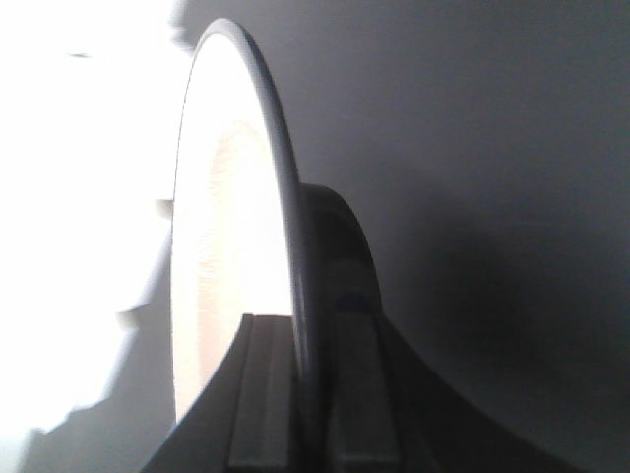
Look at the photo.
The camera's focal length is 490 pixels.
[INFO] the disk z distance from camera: 23.8cm
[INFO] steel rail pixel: no steel rail in this image
